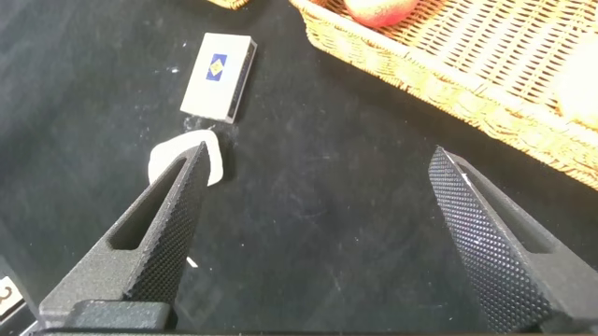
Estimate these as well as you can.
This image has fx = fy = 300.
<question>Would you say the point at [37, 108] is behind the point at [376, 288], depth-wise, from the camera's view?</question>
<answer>yep</answer>
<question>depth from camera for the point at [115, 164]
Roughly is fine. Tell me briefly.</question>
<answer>The point at [115, 164] has a depth from the camera of 15 in.</answer>
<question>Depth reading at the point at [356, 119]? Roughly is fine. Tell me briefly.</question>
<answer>The distance between the lens and the point at [356, 119] is 12 in.</answer>
